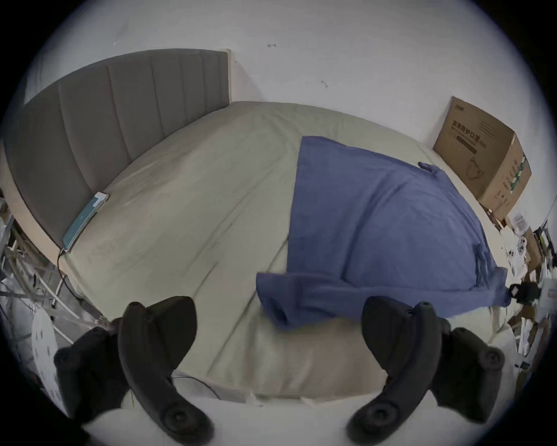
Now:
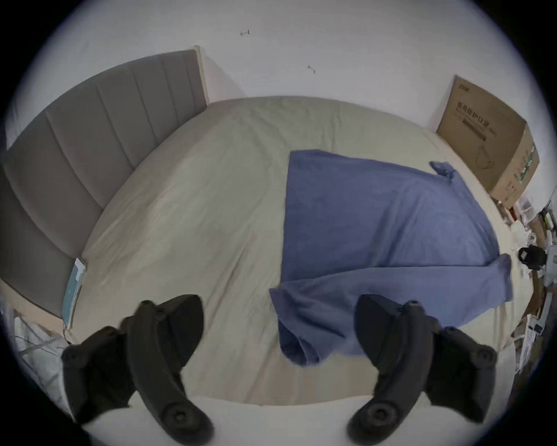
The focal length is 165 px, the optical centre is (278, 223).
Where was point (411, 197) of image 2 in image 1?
[397, 176]
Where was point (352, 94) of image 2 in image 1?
[357, 108]
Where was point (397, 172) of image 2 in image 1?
[386, 161]
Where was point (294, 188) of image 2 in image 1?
[304, 155]
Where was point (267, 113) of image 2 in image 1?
[284, 113]
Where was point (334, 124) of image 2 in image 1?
[338, 126]
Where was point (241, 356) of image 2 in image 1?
[255, 245]
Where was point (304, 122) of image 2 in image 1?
[314, 122]
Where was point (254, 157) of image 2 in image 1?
[274, 137]
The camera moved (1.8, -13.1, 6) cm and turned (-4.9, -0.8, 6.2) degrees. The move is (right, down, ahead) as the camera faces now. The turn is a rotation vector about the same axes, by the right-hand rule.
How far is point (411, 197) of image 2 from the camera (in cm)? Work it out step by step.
Match in image 1: (397, 176)
Lens distortion: too large to triangulate
Estimated depth ~ 27.4 cm
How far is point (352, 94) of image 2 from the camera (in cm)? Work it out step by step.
Match in image 1: (357, 108)
Lens distortion: too large to triangulate
Estimated depth ~ 67.3 cm
